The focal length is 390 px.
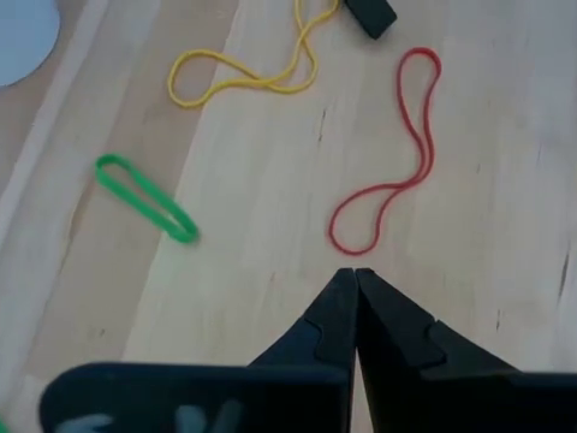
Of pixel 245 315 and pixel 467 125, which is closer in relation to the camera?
pixel 245 315

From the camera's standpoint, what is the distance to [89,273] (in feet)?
0.717

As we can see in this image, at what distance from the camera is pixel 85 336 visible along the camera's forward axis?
211 millimetres

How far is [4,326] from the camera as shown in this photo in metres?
0.211

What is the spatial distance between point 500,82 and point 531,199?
0.268 ft

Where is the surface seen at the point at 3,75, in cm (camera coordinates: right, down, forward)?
(-16.7, -8.3, 23.5)

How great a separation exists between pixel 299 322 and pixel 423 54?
240 millimetres

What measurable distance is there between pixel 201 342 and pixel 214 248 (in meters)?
0.051

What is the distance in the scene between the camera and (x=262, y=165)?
0.235 meters

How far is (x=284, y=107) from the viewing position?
245 millimetres

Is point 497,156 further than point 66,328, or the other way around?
point 497,156

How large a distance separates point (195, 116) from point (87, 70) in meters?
0.074

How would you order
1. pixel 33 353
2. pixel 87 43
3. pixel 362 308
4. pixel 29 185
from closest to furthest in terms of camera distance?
pixel 362 308, pixel 33 353, pixel 29 185, pixel 87 43

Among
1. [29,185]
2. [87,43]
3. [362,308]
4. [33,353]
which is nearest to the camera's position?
[362,308]

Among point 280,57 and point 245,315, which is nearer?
point 245,315

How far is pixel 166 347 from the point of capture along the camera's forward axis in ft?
0.690

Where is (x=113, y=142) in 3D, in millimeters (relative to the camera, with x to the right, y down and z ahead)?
(-104, -44, 237)

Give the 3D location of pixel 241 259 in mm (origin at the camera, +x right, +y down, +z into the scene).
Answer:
(-27, 24, 222)

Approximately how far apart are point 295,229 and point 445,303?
9.7 centimetres

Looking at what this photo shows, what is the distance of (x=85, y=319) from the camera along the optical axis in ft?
0.699

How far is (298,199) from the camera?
0.231m

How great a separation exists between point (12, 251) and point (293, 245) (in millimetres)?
156

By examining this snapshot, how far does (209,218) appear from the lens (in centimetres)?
22.7
